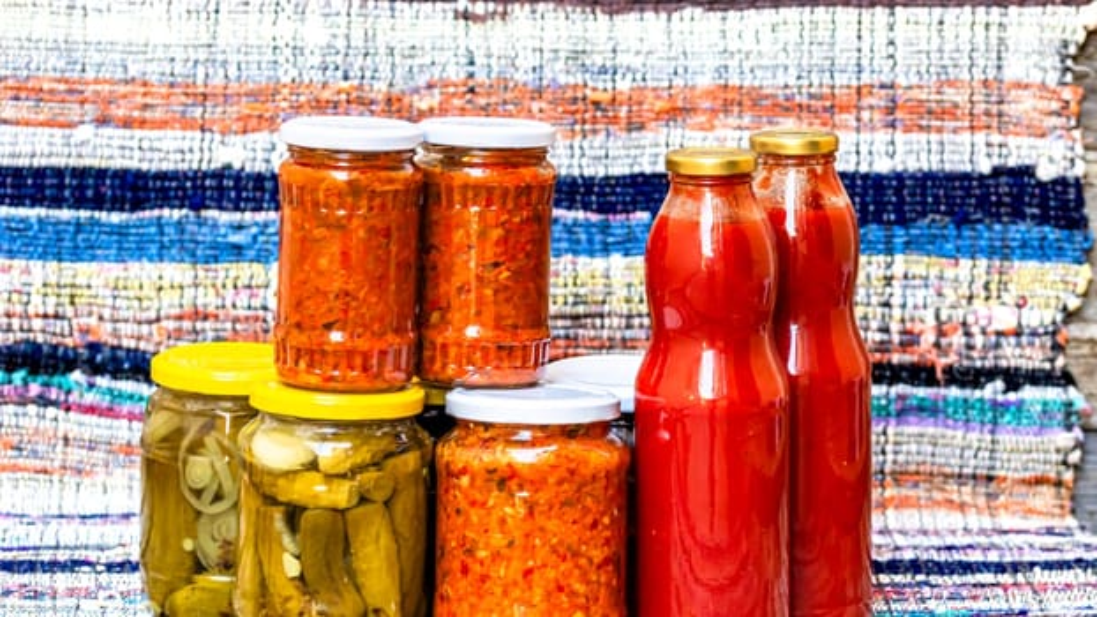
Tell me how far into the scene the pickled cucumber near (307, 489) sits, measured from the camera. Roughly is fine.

5 feet.

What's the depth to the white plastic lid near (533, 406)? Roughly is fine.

5 feet.

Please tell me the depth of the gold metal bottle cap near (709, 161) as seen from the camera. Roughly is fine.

5 feet.

